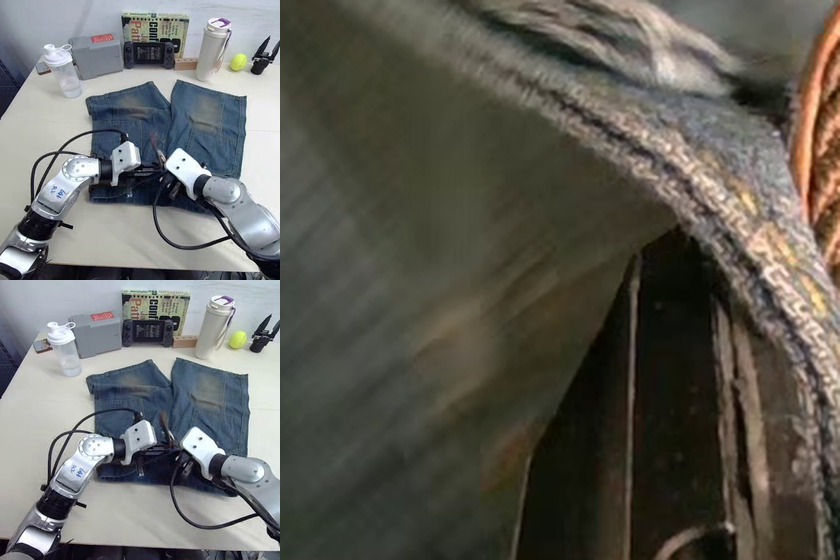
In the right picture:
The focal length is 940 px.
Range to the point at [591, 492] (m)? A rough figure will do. 0.06 m
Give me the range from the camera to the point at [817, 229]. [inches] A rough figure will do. 3 in
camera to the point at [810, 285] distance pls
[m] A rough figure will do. 0.07 m
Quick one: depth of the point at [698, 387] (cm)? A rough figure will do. 6 cm
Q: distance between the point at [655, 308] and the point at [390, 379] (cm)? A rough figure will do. 7 cm
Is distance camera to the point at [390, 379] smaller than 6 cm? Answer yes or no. No
